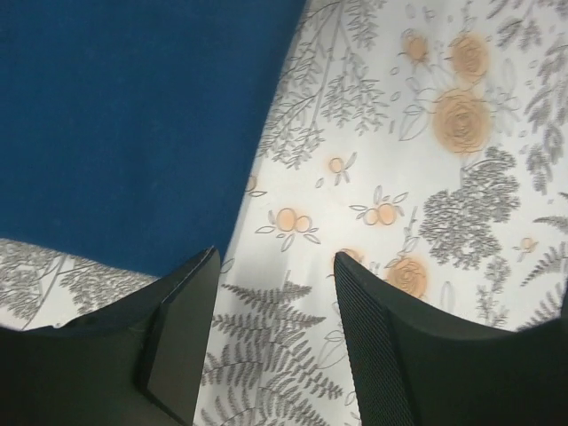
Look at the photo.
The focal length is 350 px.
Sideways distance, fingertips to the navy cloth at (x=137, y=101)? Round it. Left by 7 cm
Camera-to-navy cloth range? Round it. 17 cm
